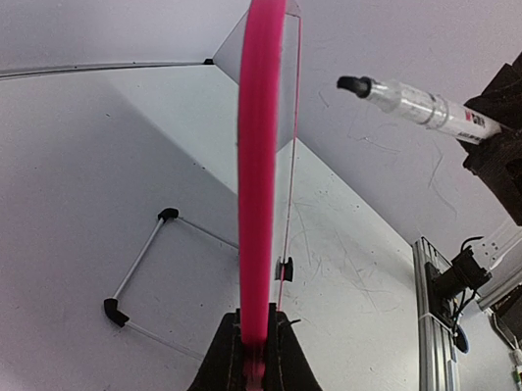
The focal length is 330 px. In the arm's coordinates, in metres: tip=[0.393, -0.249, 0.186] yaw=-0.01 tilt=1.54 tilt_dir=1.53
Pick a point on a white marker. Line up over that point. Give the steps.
White marker: pixel (445, 116)
Where the gripper would land: below the picture
Gap right in the picture ≈ 0.005 m
Gap up in the picture ≈ 0.014 m
Picture right, in the arm's axes = (cos(yaw), sin(yaw)) = (cos(-0.01), sin(-0.01)) = (1.000, -0.010)
Picture up, in the arm's axes = (-sin(yaw), cos(yaw)) = (0.010, 1.000)
Move = gap right × picture right + gap up × picture up = 0.005 × (1.000, -0.010) + 0.014 × (0.010, 1.000) = (0.005, 0.014) m
Target = tip + move = (0.393, -0.249) + (0.005, 0.014) = (0.398, -0.235) m
Length of the move = √(0.005² + 0.014²) = 0.015 m
Lined up already (within 0.02 m)? 0.015 < 0.02, so yes
